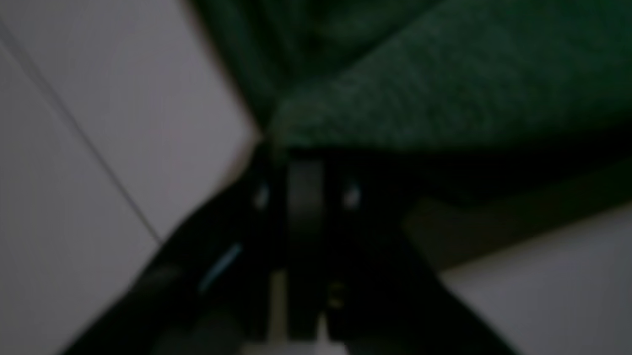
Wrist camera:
1. Where along the depth axis is the cloth near (510, 66), counting from the camera? (in m) No need to be exact.
0.15
2. Find the distance between the spot at pixel (514, 34) and the camera. (in m) No need to be exact.
0.15
3. i need the depth for the spot at pixel (572, 121)
(in m) No need to be exact.
0.15
4. Less than 0.078 metres between the lens and the spot at pixel (590, 20)?
No.
